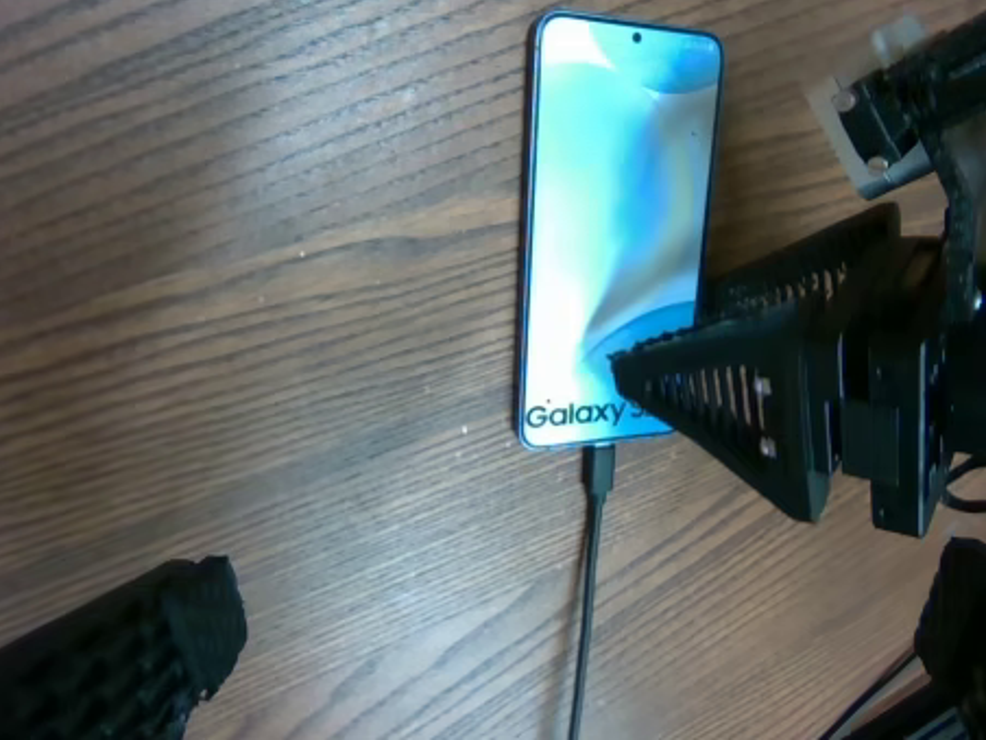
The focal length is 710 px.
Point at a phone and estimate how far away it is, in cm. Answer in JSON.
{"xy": [624, 75], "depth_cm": 24.9}
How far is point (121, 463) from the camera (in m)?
0.225
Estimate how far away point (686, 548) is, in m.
0.332
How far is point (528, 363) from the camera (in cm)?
26.6
